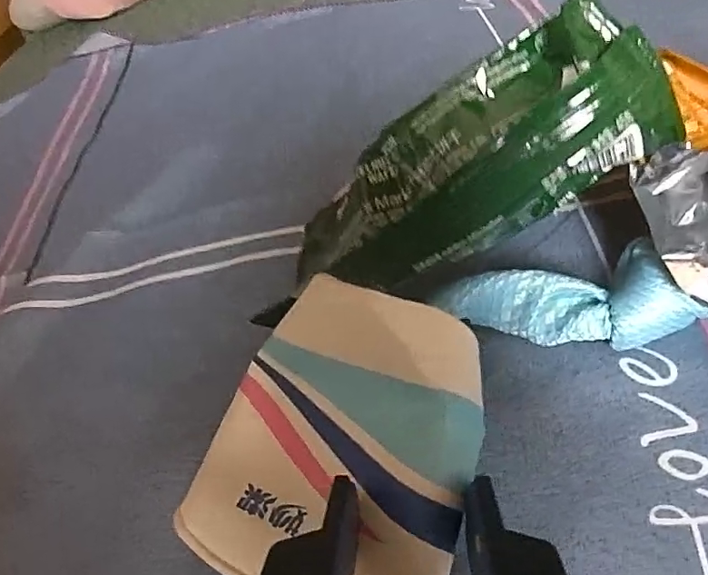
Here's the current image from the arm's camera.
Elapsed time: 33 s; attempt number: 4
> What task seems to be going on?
picking up litter from a bed
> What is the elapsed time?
33 s
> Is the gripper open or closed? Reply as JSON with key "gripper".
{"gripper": "open"}
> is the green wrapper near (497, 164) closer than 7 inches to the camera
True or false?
true
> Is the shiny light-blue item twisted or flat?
twisted
